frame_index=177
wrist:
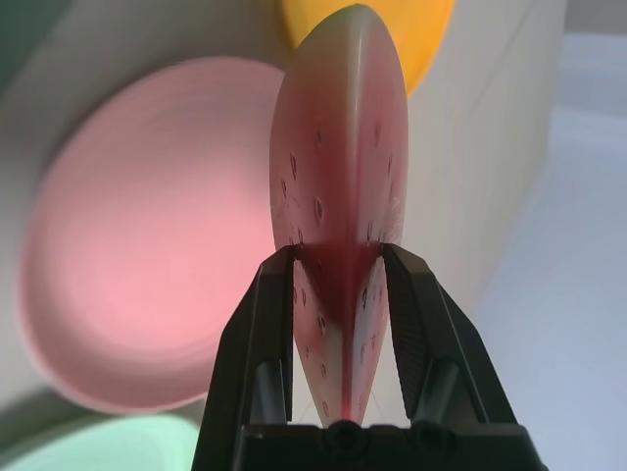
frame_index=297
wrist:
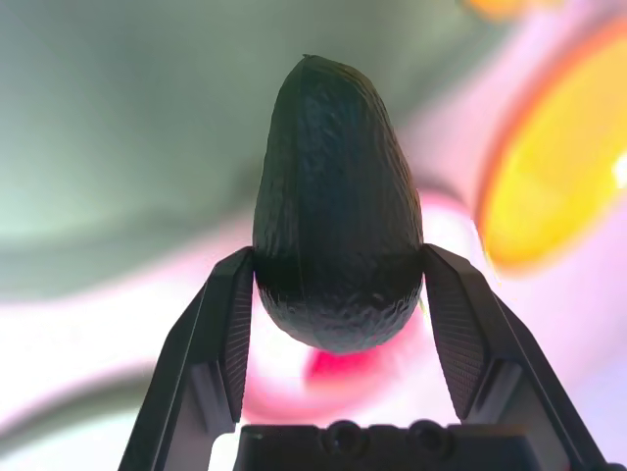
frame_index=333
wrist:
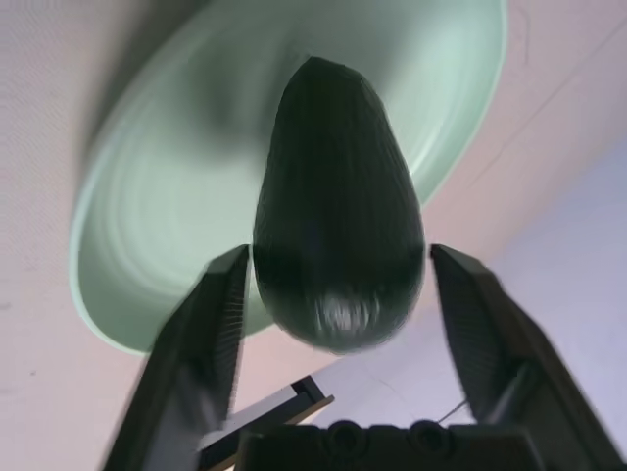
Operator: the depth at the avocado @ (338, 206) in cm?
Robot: The camera is 11.5 centimeters from the avocado @ (338, 206).
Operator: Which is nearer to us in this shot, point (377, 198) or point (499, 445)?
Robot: Point (499, 445).
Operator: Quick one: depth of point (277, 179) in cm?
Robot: I'd estimate 12.3 centimeters.
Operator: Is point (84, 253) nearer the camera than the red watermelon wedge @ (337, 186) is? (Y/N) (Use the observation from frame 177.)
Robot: N.
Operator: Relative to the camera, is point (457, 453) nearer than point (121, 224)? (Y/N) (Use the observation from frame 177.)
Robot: Y.
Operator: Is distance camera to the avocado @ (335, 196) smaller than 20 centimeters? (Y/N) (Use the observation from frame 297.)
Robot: Y.
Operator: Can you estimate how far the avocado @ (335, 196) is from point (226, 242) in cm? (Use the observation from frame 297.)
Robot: 11.1 centimeters or so.
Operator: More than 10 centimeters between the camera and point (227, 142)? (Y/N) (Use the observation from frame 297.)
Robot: Y.
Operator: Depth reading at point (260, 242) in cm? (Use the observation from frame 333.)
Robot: 12.8 centimeters from the camera.
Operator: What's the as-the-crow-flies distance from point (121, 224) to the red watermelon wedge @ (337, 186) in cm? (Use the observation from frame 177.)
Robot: Estimated: 12.3 centimeters.
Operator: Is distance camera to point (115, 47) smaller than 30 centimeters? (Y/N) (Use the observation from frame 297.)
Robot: Y.
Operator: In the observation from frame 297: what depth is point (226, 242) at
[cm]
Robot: 20.2 centimeters.
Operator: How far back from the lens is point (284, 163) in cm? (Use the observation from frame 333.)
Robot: Looks like 12.1 centimeters.
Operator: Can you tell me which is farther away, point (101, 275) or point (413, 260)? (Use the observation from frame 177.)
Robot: It's point (101, 275).
